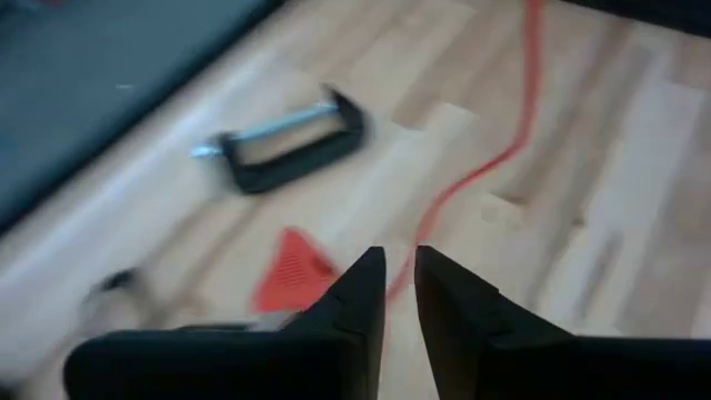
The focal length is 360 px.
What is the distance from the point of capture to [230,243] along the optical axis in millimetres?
325

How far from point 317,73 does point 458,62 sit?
16.5 cm

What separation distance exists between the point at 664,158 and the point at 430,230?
0.226 metres

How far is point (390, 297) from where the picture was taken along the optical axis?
0.286 meters

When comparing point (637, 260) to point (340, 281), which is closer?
point (340, 281)

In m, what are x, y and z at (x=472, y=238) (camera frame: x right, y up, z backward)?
(0.096, -0.029, -0.304)

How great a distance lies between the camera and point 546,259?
0.289 meters

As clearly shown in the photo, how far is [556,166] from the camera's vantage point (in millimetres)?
331

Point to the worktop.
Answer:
(622, 212)

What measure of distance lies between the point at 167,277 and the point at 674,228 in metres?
0.430

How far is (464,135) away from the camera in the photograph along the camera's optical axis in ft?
1.180

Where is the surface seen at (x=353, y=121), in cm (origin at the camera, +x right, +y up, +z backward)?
(-0.5, 8.3, -36.4)

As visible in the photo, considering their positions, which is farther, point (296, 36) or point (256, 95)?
point (296, 36)

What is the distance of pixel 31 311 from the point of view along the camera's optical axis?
12.28 inches

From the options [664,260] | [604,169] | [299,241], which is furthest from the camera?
[604,169]

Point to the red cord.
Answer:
(489, 161)

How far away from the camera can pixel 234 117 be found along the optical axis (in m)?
0.405

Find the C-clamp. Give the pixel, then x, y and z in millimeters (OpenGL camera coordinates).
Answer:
[291, 138], at (-70, 68, -377)

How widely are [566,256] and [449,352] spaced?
26.2 cm

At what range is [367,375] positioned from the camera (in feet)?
0.205
